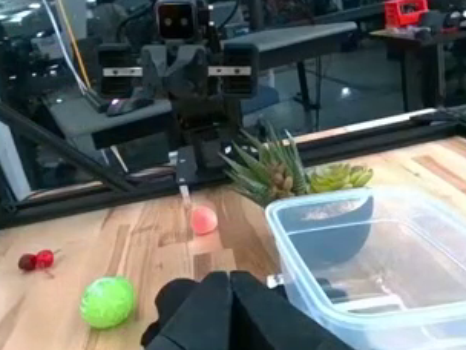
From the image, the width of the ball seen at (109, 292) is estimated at 1.8 in.
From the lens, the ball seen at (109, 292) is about 17.5 in away.
